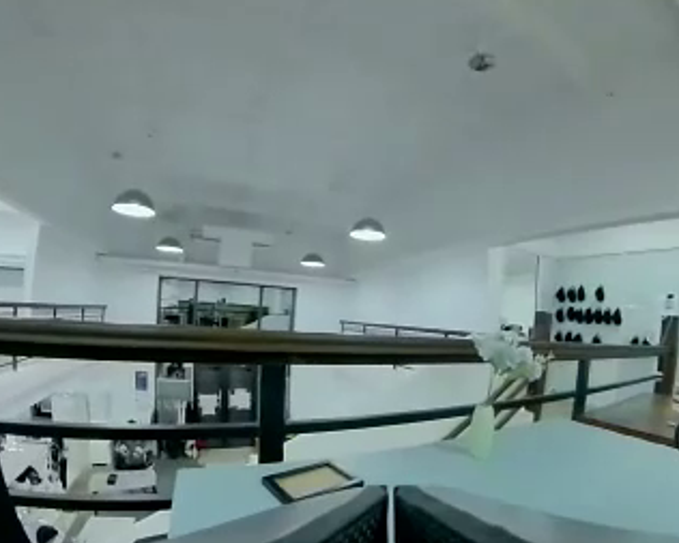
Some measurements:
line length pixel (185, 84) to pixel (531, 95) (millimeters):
3502
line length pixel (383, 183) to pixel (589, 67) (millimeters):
3119
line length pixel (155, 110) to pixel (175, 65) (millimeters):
712
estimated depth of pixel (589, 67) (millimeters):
2356
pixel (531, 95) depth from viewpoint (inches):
114.9
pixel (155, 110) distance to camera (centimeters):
336.7
